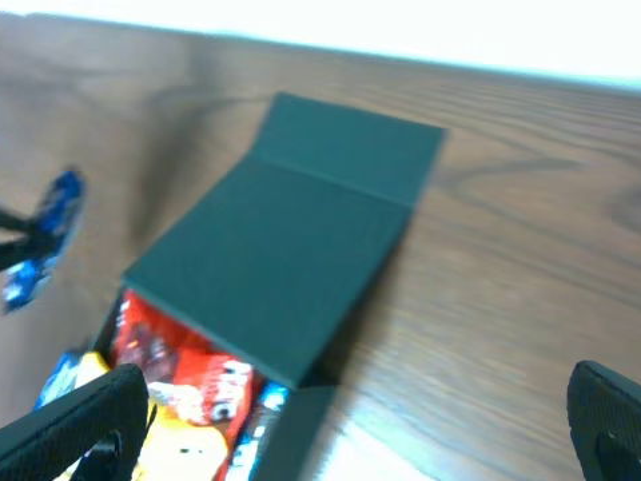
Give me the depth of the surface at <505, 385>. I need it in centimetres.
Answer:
Measured from the camera, the surface at <505, 385> is 31.2 centimetres away.
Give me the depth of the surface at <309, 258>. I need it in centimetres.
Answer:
Measured from the camera, the surface at <309, 258> is 36.8 centimetres away.
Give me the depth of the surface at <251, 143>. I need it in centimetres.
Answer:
Measured from the camera, the surface at <251, 143> is 48.0 centimetres away.
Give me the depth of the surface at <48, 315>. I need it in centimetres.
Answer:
Measured from the camera, the surface at <48, 315> is 55.1 centimetres away.
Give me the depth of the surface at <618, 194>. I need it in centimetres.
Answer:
Measured from the camera, the surface at <618, 194> is 31.0 centimetres away.
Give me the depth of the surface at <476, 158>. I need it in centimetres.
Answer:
Measured from the camera, the surface at <476, 158> is 36.5 centimetres away.
